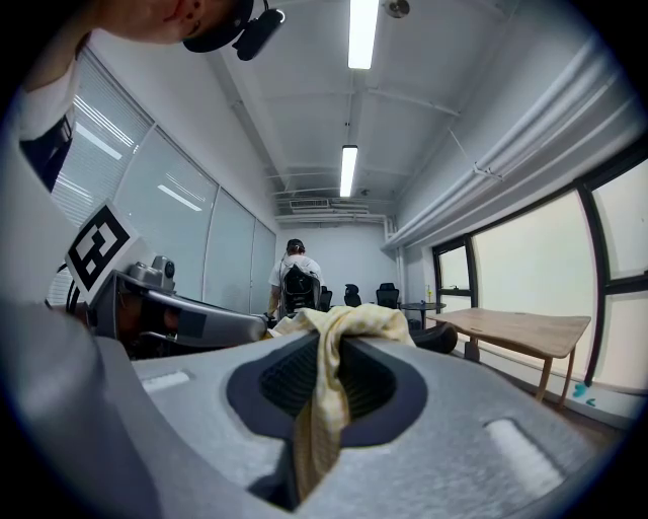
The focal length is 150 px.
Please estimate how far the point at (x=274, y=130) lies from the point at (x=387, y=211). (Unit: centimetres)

I'd say 346.6 centimetres.

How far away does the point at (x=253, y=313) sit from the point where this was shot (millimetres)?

Its depth is about 2782 millimetres.

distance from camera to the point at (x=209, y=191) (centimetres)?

The camera is 165.0 centimetres from the point at (x=209, y=191).

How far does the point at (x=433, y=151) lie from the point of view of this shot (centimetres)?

It's 203.7 centimetres away.

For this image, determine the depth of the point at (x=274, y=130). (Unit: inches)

It's 83.9 inches away.

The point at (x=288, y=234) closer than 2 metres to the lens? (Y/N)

N

